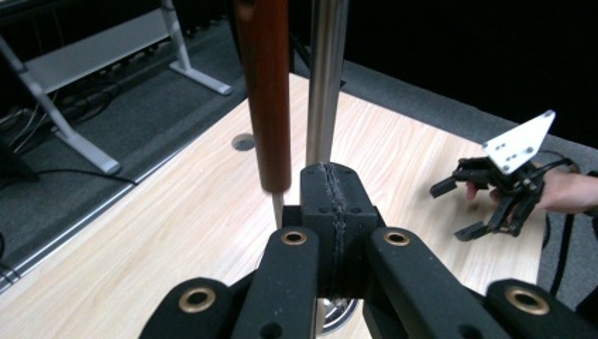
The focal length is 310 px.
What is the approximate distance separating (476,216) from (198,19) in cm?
246.7

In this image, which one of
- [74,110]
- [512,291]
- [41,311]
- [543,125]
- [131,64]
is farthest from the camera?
[131,64]

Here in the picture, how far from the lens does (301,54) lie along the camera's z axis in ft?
5.705

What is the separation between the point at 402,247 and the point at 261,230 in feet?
1.380

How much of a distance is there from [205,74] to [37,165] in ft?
3.387

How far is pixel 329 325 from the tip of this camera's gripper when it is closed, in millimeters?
331

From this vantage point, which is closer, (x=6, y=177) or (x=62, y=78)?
(x=6, y=177)

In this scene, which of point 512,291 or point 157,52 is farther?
point 157,52

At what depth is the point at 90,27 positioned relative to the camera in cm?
155.4

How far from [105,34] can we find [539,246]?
1.900 meters

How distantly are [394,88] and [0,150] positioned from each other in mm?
1827

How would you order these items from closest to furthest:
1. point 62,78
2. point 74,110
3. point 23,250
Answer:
point 23,250 → point 62,78 → point 74,110

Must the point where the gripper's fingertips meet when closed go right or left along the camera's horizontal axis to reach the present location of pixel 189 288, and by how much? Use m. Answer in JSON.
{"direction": "left", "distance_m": 0.031}

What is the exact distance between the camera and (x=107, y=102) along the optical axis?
5.864ft

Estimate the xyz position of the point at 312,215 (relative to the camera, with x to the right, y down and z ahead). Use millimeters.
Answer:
(4, 12, 82)

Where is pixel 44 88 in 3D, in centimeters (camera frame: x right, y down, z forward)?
(-120.1, -38.3, 143.1)

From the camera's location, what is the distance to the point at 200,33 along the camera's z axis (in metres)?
2.356

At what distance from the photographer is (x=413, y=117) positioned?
1.642m

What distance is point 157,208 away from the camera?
49.9cm

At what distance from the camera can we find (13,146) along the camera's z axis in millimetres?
1520

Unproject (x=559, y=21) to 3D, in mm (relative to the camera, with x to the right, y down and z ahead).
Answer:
(922, -524, 1079)

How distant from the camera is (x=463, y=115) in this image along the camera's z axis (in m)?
1.662

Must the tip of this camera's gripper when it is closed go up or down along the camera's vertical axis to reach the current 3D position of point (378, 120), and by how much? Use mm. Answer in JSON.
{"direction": "up", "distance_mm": 110}

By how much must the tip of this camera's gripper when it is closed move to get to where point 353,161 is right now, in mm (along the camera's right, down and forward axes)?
(91, -22, 456)

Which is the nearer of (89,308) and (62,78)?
(89,308)

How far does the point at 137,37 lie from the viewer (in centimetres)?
167.4

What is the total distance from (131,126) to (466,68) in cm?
170.4
